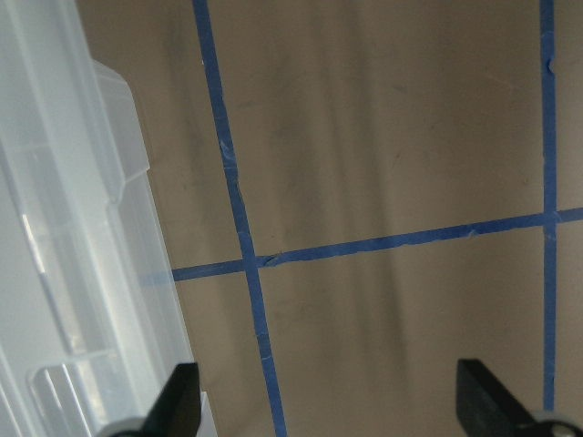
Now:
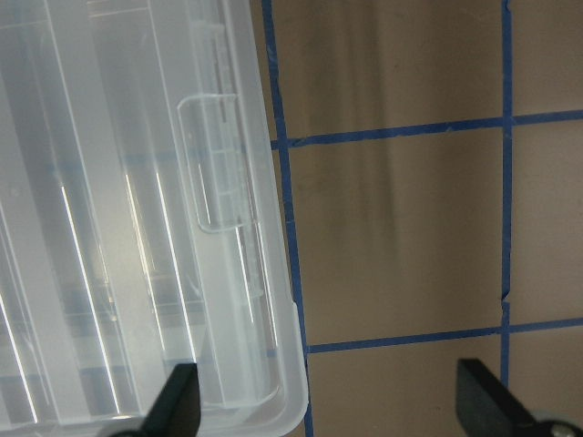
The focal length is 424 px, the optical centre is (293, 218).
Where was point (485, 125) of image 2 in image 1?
[521, 224]
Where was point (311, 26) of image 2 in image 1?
[279, 111]
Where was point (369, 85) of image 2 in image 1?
[362, 182]
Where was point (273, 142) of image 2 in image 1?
[237, 262]
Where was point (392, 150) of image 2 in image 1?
[397, 263]
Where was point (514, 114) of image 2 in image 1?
[559, 208]
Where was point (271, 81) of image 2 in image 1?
[229, 185]
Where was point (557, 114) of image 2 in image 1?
out of view
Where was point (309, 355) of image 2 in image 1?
out of view
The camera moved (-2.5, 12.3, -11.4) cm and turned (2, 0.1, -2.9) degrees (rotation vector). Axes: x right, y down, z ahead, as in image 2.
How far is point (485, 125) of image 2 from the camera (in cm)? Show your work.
Same point in image 1: (521, 224)
Lens distortion: small
Without the rotation = (521, 224) rotated by (-2, -0.1, 2.9) degrees = (519, 250)
Disparity in y = 250 - 125 = 125 px
Pixels from centre = 250 - 218 = 32 px
Depth = (focal length * move down - pixels from centre * move ahead) / disparity = (424 * 12.3 - 32 * (-11.4)) / 125 = (5215.2 - (-364.8)) / 125 = 5580 / 125 = 44.6 cm
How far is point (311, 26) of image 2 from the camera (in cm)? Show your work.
Same point in image 1: (279, 111)
Lens distortion: small
Without the rotation = (279, 111) rotated by (-2, -0.1, 2.9) degrees = (283, 126)
Disparity in y = 126 - 26 = 100 px
Pixels from centre = 126 - 218 = -92 px
Depth = (focal length * move down - pixels from centre * move ahead) / disparity = (424 * 12.3 - (-92) * (-11.4)) / 100 = (5215.2 - 1048.8) / 100 = 4166.4 / 100 = 41.7 cm
